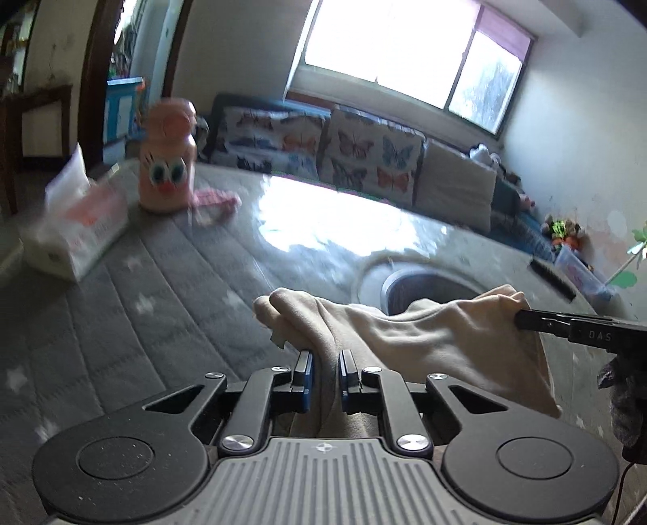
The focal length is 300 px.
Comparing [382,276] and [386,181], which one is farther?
[386,181]

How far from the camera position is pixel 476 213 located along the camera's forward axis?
1852 millimetres

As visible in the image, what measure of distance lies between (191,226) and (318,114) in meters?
1.569

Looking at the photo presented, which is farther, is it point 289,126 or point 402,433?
point 289,126

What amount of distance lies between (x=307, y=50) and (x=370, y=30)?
0.603 meters

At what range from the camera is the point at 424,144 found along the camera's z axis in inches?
68.43

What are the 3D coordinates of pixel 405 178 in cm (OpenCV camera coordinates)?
(50.5, -66.5, 177.3)

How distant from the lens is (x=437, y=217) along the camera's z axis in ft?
5.993

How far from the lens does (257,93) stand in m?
1.642

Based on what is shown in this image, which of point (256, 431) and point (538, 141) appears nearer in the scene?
point (256, 431)

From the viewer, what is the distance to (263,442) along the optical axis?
0.063 meters

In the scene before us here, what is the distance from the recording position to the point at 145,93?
101.73 inches

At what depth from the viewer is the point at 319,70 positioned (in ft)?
6.799

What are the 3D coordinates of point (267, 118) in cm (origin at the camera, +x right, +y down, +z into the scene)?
(-34.2, -96.9, 154.7)

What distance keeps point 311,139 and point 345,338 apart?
5.636ft

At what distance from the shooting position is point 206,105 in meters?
1.623

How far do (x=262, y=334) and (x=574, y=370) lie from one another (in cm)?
48.8
